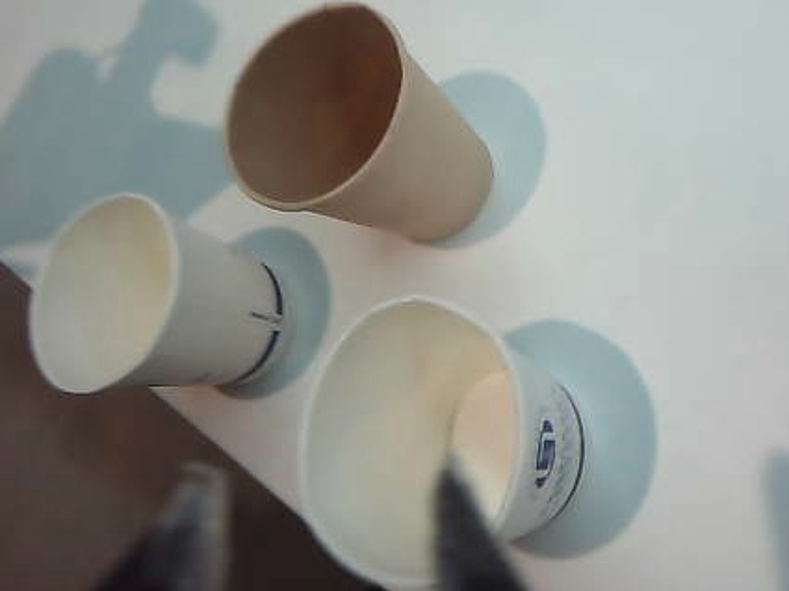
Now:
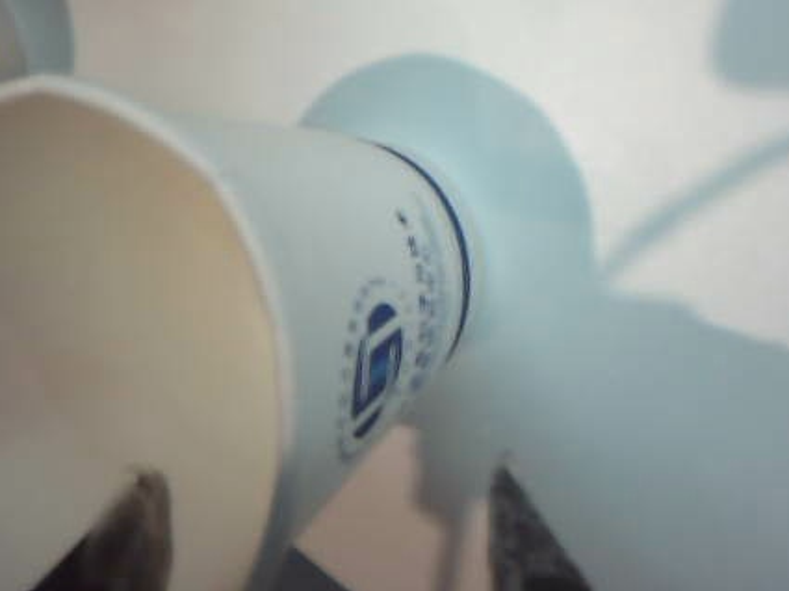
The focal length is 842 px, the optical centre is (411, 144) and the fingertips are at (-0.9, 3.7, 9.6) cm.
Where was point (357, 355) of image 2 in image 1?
[539, 438]
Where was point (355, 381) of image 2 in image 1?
[538, 451]
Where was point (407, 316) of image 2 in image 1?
[557, 438]
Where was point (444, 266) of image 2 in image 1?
[572, 427]
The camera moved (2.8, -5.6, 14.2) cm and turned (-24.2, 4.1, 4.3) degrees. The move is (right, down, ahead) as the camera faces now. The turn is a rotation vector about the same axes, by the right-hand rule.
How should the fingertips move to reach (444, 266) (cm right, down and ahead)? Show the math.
Same point in image 1: (572, 427)
Lens distortion: small
With the camera's turn undone = (572, 427) rotated by (24.2, -4.1, -4.3) degrees = (510, 50)
Parallax in y = 50 − 266 = -216 px
Pixels from centre = 50 − 144 = -94 px
Depth = (focal length × move down − pixels from centre × move ahead) ÷ parallax = (842 × (-5.6) − (-94) × 14.2) ÷ (-216) = (-4715.2 − (-1334.8)) ÷ (-216) = -3380.4 ÷ (-216) = 15.7 cm
Right of the camera = (x − centre x) × depth ÷ focal length = (444 − 411) × 15.7 ÷ 842 = 0.6 cm
Down from the camera = (y − centre y) × depth ÷ focal length = (266 − 144) × 15.7 ÷ 842 = 2.3 cm
From the fingertips = (right, down, depth) − fingertips = (0.6, 2.3, 15.7) − (-0.9, 3.7, 9.6) = (1.5, -1.4, 6.1) cm
Would the fingertips close on that exact spot? no
